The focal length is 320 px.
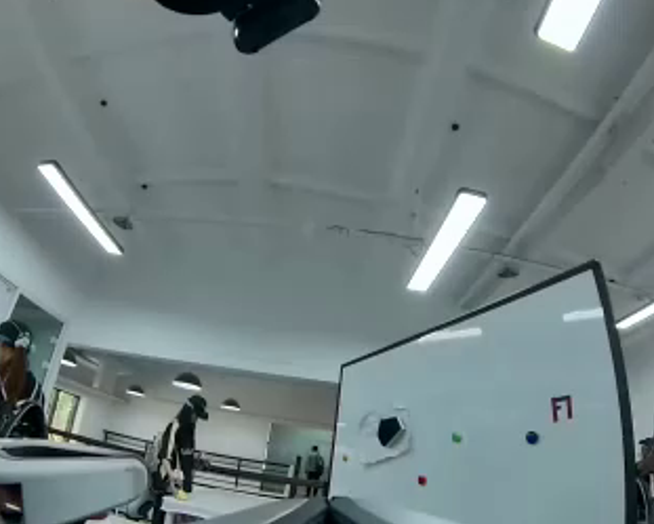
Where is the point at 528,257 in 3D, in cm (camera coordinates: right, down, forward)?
(223.9, -13.1, 324.6)

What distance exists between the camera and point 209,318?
13.744 feet

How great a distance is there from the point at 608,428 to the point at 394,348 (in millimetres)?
832

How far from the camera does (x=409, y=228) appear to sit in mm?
3620

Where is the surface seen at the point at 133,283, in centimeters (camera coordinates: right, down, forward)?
(-288.7, 20.8, 436.8)

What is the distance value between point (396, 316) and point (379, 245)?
3.825ft

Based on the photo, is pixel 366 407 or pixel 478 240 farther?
pixel 478 240

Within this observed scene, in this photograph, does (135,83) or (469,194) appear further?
(135,83)

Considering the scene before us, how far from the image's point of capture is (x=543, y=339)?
0.685 metres

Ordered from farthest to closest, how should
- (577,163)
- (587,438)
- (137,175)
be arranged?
(137,175) > (577,163) > (587,438)

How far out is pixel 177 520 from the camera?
169.2cm

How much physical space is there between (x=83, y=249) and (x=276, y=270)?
9.527ft

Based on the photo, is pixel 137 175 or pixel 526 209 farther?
pixel 137 175

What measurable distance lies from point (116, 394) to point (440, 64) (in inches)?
253.91

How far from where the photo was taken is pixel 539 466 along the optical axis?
0.534 metres

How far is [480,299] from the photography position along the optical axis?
393.3 centimetres

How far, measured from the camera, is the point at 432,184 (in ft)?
10.084

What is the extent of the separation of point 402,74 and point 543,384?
2.411 meters

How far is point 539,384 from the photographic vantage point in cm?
64.0

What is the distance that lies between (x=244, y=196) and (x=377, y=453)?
316.4 cm

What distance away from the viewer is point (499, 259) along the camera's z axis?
123.40 inches

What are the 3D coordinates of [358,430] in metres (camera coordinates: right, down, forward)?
(0.134, 0.695, 1.189)

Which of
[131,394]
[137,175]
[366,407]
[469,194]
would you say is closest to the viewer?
[366,407]
